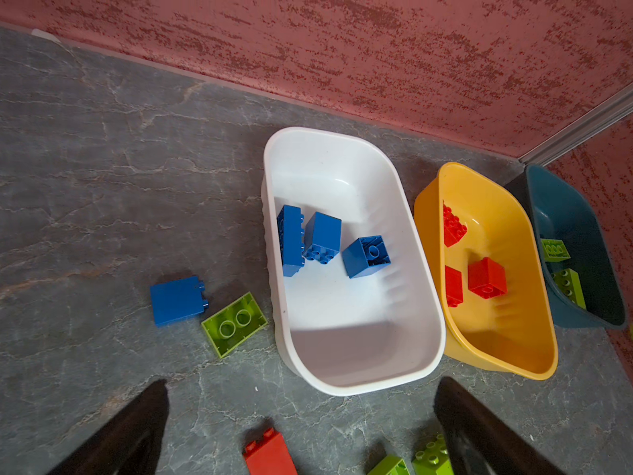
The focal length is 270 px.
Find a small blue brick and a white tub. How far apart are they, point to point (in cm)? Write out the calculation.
Small blue brick: pixel (322, 228), depth ≈ 29.1 cm
White tub: pixel (360, 330), depth ≈ 29.5 cm
Gap across the image ≈ 11.1 cm
Depth gap = 29.5 − 29.1 = 0.4 cm
Distance = √(gap across the image² + depth gap²) = √(11.1² + 0.4²) = 11.1 cm
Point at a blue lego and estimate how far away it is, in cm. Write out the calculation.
Position in the image: (178, 300)
Edge pixels: (174, 281), (182, 318)
Span in pixels = √((182 − 174)² + (318 − 281)²) = 38 px
Actual span ≈ 3.1 cm
Depth = focal length × actual span ÷ span in pixels = 270 × 3.1 ÷ 38 = 22.0 cm
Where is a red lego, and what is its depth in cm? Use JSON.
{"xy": [486, 272], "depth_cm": 36.7}
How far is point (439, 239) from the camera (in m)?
0.306
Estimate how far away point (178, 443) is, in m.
0.208
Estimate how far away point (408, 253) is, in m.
0.298
